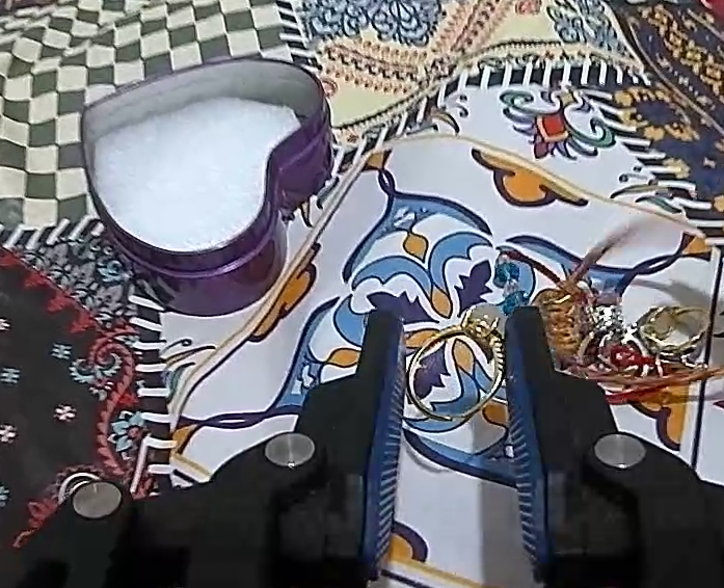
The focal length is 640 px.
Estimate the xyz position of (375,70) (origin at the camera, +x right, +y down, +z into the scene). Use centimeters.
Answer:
(0.5, -10.5, 28.8)

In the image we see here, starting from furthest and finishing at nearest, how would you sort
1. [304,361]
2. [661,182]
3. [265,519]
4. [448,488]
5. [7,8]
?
[7,8] → [661,182] → [304,361] → [448,488] → [265,519]

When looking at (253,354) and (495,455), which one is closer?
(495,455)

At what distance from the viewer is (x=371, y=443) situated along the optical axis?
8.9 cm

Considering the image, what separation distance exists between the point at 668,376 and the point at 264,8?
0.258 metres

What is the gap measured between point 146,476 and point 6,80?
0.686 feet

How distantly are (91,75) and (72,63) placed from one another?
0.014 meters

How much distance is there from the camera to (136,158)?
0.763 feet

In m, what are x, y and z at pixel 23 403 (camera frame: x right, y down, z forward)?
(-0.114, 0.041, 0.193)

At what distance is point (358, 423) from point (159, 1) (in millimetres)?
321

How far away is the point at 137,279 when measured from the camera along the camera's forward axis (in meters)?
0.230

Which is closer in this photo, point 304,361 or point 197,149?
point 304,361

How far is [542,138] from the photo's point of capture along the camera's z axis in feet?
0.748

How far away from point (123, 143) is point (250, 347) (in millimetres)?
98

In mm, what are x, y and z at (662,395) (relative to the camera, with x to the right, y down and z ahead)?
(80, 30, 159)

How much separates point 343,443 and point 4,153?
0.237m

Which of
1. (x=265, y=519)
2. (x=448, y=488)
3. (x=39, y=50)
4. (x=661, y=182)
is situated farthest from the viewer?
(x=39, y=50)

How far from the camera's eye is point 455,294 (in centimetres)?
19.0

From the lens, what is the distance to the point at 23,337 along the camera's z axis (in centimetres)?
21.1

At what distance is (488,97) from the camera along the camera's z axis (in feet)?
0.795

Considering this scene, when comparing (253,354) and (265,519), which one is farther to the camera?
(253,354)

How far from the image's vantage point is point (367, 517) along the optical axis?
80mm

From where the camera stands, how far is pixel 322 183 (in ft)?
0.825
